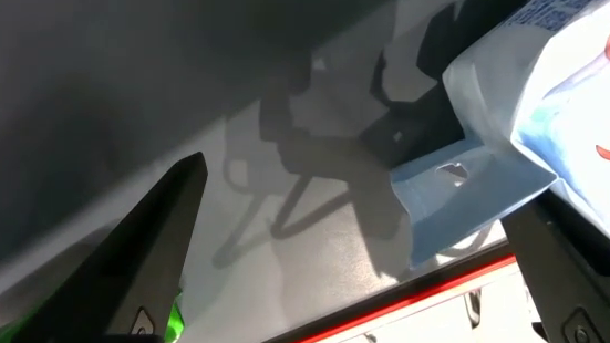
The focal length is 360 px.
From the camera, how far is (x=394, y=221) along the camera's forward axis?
0.20 metres

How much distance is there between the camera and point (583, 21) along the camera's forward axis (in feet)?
0.27

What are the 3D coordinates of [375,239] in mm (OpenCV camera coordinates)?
(40, 38, 199)

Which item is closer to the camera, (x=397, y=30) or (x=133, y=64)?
(x=397, y=30)

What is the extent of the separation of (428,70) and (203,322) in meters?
0.20

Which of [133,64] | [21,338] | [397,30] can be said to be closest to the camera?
[21,338]

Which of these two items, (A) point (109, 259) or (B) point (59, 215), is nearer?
(A) point (109, 259)

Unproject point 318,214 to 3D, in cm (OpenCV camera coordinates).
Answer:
(0.8, 2.5, 20.7)

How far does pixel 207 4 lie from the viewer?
21.0cm

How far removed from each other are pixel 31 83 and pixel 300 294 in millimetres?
226

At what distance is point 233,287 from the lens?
0.23 meters

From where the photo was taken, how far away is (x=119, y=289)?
0.259 ft

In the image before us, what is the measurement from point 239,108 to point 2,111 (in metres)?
0.18

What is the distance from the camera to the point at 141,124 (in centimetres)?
23.2

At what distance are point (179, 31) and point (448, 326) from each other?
231 millimetres

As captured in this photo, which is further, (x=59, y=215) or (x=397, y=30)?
(x=59, y=215)

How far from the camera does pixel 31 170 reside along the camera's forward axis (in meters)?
0.26

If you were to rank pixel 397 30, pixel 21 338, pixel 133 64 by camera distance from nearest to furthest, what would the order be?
1. pixel 21 338
2. pixel 397 30
3. pixel 133 64

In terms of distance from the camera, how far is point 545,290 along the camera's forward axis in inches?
3.58

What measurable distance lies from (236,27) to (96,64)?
98 millimetres

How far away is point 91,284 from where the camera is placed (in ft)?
0.26

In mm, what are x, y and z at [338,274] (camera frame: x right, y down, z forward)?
(19, 60, 208)

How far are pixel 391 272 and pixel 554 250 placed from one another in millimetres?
121
